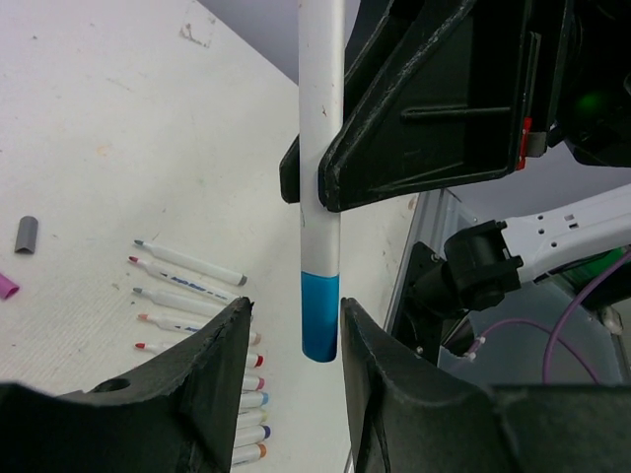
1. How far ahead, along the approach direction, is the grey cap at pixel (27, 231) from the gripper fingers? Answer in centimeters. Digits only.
13.1
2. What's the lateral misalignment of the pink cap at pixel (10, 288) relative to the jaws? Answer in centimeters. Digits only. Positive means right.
-22.3
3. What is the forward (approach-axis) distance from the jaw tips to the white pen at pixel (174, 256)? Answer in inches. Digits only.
6.1
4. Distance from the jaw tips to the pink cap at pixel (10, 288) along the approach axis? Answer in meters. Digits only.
0.082
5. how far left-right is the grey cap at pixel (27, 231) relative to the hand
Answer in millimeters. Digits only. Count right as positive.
-229
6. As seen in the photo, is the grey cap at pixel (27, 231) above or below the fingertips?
above
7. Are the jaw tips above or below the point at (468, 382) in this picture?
above
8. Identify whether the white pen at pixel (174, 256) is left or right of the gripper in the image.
left
